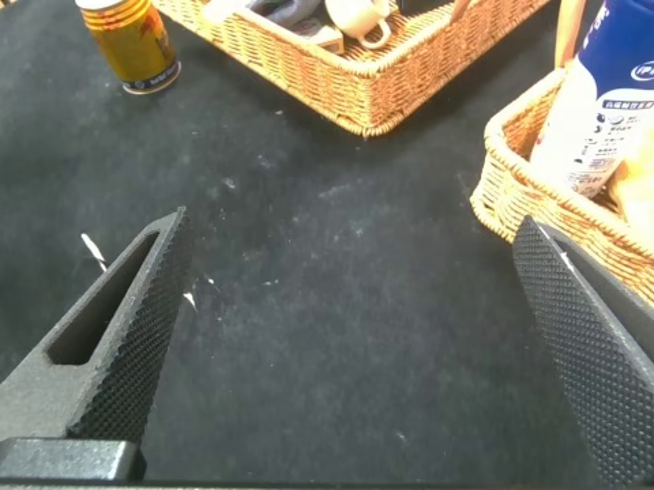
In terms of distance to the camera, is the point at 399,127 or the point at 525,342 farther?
the point at 399,127

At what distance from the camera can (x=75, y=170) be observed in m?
0.404

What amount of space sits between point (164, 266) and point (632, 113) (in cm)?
24.4

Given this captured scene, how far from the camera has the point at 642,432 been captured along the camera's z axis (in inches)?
2.80

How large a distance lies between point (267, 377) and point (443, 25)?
290 millimetres

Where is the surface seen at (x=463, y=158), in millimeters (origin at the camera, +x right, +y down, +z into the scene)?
(108, -68, 352)

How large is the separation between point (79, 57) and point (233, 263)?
369 millimetres

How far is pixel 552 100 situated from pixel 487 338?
164 millimetres

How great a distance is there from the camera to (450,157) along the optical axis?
0.355 meters

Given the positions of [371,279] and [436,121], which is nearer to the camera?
[371,279]

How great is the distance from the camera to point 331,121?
39.6cm

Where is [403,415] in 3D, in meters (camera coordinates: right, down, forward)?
(0.044, 0.098, 0.252)

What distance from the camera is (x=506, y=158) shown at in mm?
261

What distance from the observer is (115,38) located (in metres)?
0.405

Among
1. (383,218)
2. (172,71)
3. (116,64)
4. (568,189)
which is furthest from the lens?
(172,71)

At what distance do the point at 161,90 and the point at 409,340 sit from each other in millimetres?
360

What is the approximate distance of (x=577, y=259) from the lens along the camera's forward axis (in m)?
0.100

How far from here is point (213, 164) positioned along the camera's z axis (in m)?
0.387

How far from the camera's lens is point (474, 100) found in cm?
38.6

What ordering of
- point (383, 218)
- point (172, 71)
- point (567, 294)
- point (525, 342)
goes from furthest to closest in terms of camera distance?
point (172, 71) > point (383, 218) > point (525, 342) > point (567, 294)

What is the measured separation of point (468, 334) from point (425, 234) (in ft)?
0.257

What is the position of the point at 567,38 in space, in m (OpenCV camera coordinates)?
(0.154, -0.132, 0.284)
